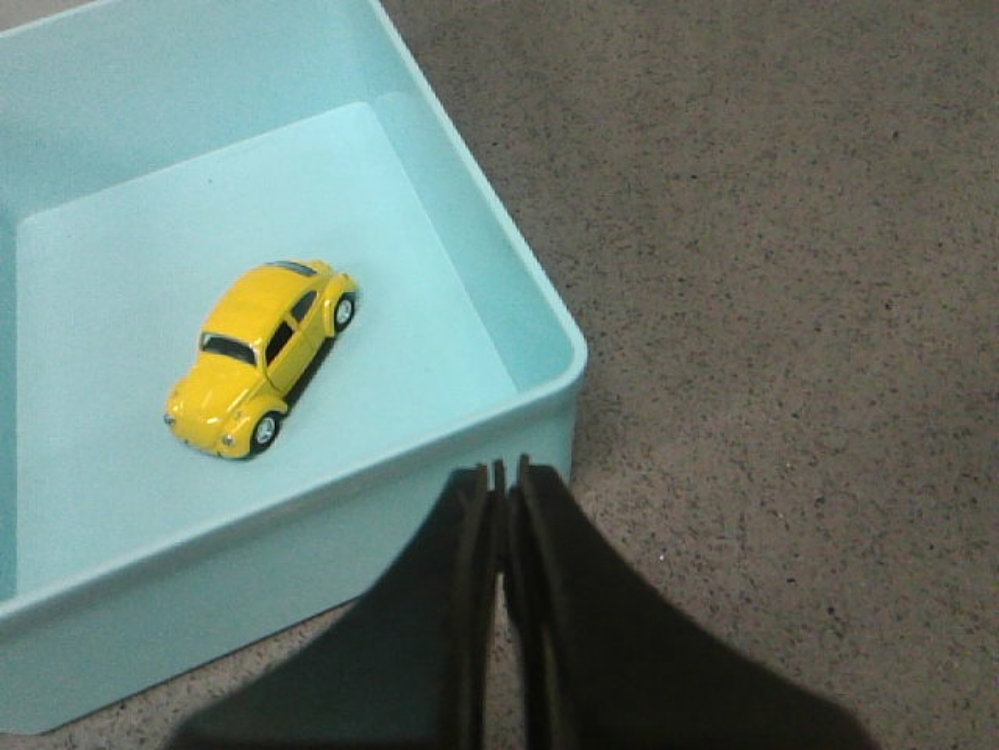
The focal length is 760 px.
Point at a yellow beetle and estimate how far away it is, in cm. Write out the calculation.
Position in the image: (272, 321)
Endpoints: (197, 445), (316, 262)
Size in pixels = √((316 - 197)² + (445 - 262)²) = 218 px
Physical size ≈ 9.8 cm
Depth = focal length · physical size / size in pixels = 760 · 9.8 / 218 = 34.2 cm
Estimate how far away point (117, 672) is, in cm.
25.8
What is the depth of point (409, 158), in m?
0.403
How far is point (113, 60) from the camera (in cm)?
40.7
